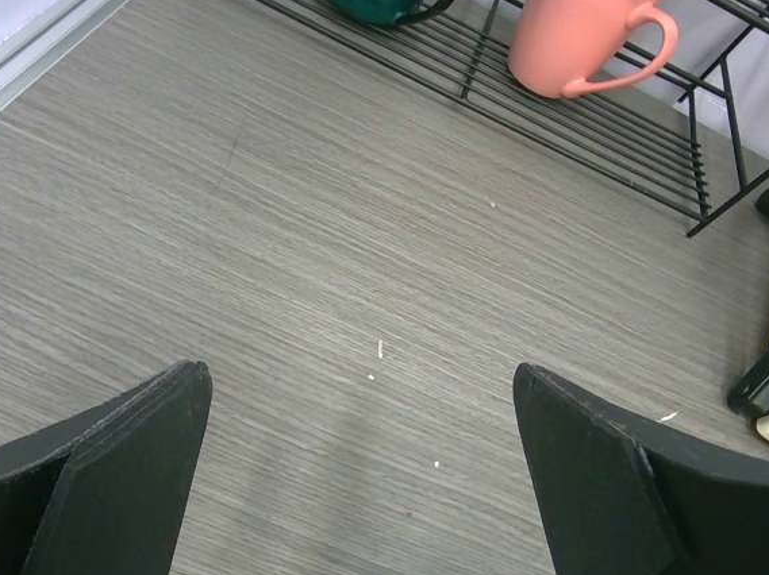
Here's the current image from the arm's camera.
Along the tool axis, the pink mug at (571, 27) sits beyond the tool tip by 296 millimetres.
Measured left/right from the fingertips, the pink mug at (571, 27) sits 141 millimetres right.
